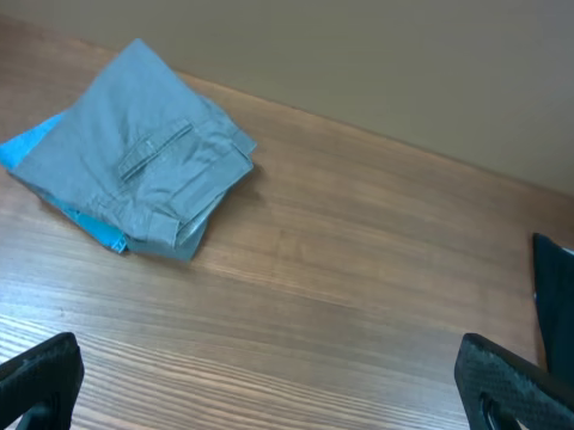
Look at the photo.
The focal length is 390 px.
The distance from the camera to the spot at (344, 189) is 705 mm.
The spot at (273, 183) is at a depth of 666 mm.
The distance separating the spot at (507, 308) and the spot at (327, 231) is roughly 344 mm.
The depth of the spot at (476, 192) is 801 mm.
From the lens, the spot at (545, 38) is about 587 mm away.
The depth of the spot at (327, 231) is 648 mm.
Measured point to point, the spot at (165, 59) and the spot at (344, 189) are 413 mm apart.
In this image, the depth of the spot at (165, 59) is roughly 716 mm.
